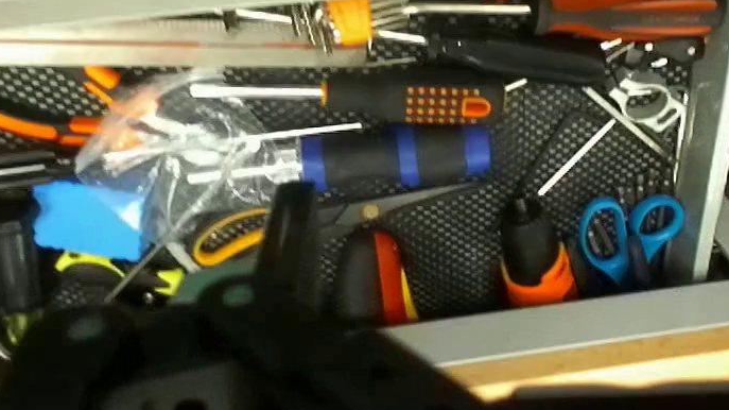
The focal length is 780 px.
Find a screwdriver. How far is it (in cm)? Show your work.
Pixel: (430, 96)
Edges: (192, 96), (503, 96)
Span in pixels = 503 − 192 = 311 px
Physical span ≈ 16.8 cm
Distance = focal length × physical span / span in pixels = 780 × 16.8 / 311 = 42.1 cm
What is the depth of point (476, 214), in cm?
50.6
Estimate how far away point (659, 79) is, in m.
0.454
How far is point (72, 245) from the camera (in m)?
0.448
